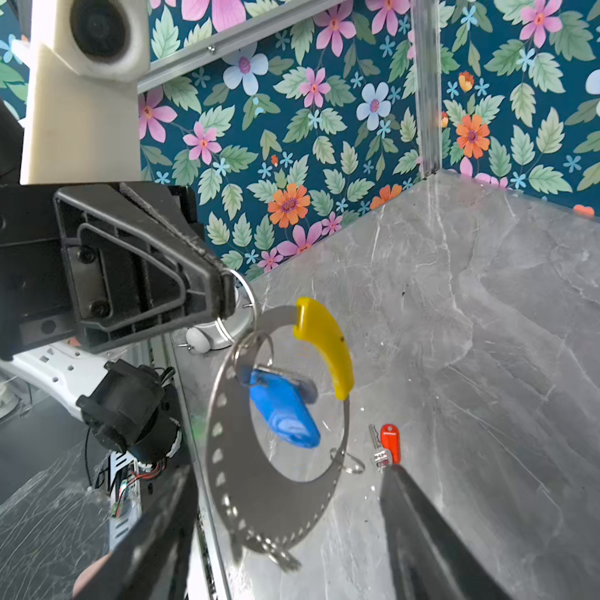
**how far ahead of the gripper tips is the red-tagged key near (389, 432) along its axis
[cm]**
22.7cm ahead.

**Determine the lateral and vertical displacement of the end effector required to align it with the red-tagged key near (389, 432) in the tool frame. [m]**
The gripper should go 0.126m to the right and 0.239m down.

